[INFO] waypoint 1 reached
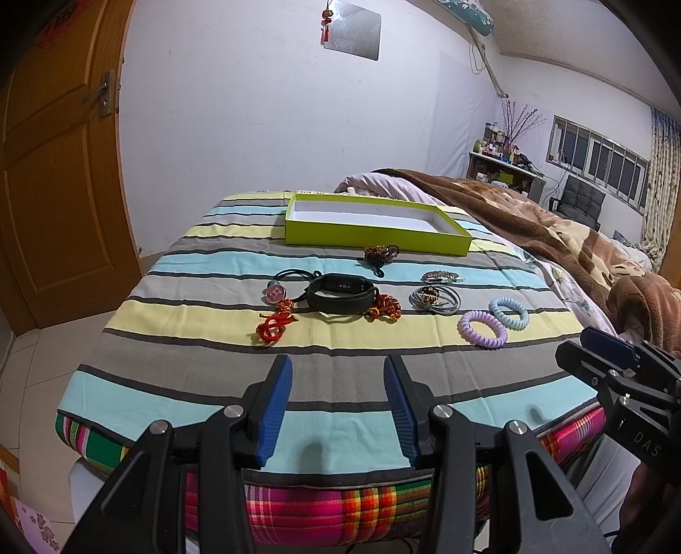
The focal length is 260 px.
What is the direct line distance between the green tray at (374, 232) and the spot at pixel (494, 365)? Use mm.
223 mm
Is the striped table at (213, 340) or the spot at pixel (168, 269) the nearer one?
the striped table at (213, 340)
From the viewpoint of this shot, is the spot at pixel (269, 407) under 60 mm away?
no
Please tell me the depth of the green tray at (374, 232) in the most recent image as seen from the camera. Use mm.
339 mm
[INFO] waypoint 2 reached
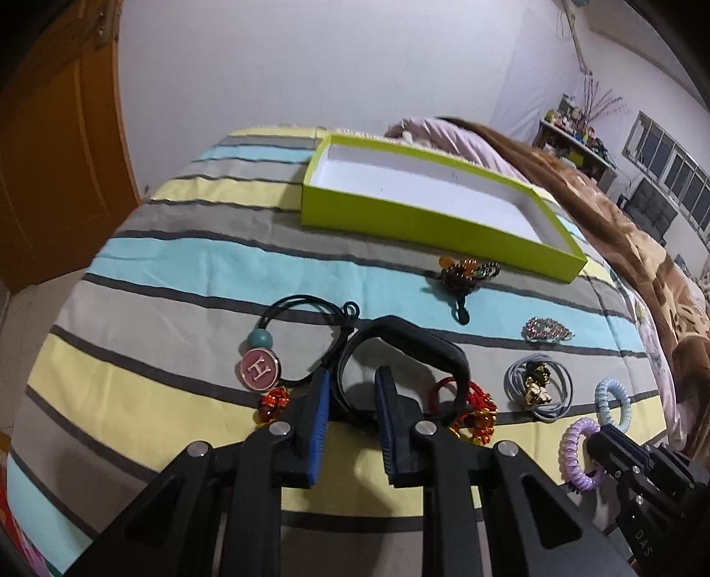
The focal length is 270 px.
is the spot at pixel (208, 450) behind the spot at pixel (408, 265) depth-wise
no
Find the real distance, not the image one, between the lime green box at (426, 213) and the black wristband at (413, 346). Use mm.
103 mm
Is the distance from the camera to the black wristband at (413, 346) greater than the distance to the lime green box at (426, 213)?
no
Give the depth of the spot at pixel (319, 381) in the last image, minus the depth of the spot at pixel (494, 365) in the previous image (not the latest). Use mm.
-90 mm
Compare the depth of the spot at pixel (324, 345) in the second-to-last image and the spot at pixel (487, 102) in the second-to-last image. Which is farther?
the spot at pixel (487, 102) in the second-to-last image
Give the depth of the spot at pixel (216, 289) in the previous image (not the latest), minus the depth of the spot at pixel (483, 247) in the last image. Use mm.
54 mm
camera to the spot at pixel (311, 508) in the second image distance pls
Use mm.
88 mm
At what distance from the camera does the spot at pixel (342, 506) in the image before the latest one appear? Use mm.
106 mm
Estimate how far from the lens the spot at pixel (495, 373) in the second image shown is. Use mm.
143 mm
